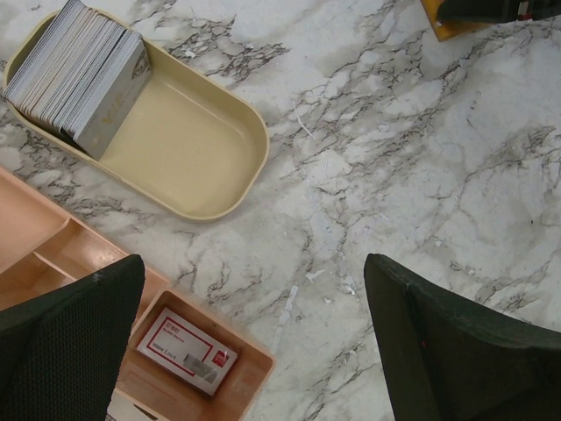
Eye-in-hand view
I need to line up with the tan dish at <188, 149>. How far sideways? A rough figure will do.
63 millimeters left

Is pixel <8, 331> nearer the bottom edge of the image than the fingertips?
yes

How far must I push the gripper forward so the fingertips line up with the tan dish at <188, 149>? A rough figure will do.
167 millimeters

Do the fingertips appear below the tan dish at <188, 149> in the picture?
yes

